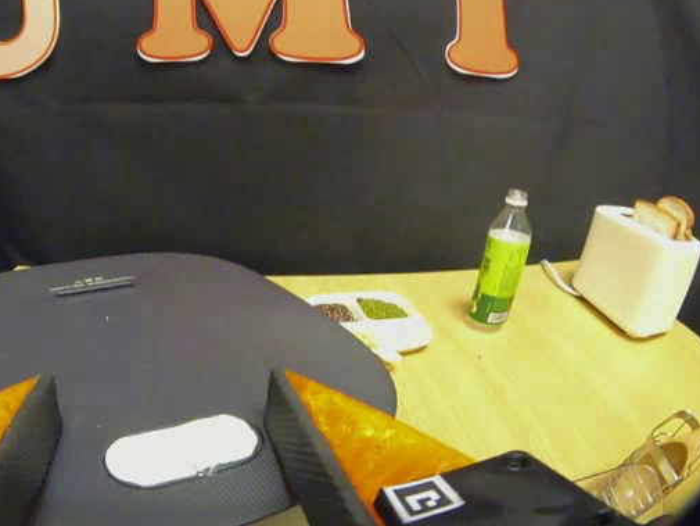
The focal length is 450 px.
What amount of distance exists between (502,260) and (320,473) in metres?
0.515

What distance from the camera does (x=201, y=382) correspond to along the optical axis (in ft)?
0.559

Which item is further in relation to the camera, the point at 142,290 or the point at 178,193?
the point at 178,193

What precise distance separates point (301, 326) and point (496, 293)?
42.9cm

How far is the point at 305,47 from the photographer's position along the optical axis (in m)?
0.630

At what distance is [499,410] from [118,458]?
0.424 m

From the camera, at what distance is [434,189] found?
2.611 ft

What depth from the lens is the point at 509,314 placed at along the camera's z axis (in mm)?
659

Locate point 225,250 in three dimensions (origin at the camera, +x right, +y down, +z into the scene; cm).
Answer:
(-22.1, -2.4, 76.4)

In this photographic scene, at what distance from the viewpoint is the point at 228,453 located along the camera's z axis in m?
0.135

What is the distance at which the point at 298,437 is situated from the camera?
0.124 m

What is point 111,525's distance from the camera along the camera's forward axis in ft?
0.314

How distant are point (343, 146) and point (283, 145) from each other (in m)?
0.101

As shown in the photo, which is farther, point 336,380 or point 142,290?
point 142,290

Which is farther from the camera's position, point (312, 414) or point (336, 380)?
point (336, 380)

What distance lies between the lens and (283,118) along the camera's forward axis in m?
0.677

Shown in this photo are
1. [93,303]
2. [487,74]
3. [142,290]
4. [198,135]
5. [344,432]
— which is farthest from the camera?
[487,74]

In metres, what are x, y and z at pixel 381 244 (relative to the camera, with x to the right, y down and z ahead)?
(0.060, -0.035, 0.823)

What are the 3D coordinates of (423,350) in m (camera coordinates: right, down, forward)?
(0.101, 0.124, 0.559)

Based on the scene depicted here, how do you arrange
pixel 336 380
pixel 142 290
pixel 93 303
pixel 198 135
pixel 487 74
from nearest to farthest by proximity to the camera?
1. pixel 336 380
2. pixel 93 303
3. pixel 142 290
4. pixel 198 135
5. pixel 487 74

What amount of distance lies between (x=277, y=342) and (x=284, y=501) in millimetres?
100

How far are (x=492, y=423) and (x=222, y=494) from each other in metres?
0.381

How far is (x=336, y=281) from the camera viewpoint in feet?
2.430
